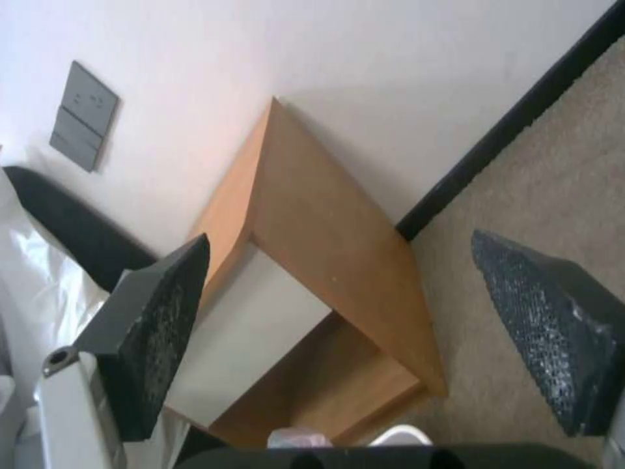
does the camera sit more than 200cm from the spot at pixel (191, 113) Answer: no
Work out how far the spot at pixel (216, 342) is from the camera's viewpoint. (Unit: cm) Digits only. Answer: 51.0
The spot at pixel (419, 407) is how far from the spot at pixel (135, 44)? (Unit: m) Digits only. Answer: 0.743
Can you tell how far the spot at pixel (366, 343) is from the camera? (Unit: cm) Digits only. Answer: 70.6
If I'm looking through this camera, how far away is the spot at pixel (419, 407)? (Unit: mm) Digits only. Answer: 607
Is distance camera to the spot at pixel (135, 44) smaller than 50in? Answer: yes
